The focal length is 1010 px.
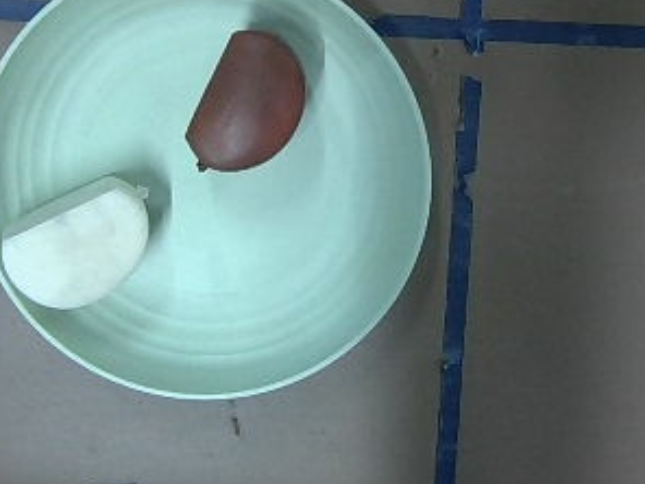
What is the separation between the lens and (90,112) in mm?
459

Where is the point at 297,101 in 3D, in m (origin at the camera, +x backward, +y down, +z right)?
(-0.427, -0.060, -0.011)

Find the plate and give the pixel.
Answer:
(319, 277)

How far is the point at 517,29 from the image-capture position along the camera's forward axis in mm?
452

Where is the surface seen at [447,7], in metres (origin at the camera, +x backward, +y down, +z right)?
(-0.450, -0.106, 0.057)

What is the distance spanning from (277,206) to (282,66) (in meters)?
0.076

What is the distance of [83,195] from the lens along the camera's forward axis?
0.447m

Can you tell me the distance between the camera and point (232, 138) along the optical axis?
0.423 m

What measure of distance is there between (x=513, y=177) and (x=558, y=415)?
0.122m

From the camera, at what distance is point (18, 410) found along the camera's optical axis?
19.79 inches

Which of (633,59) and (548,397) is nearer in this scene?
(633,59)

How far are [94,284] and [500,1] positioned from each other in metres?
0.219

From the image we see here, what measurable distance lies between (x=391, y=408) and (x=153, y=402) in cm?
11.5

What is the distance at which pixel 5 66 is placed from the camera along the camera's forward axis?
16.90 inches

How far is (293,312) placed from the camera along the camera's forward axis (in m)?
0.479

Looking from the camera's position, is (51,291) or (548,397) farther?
(548,397)

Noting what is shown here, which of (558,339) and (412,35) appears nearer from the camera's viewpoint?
(412,35)

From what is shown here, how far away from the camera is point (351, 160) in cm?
46.2
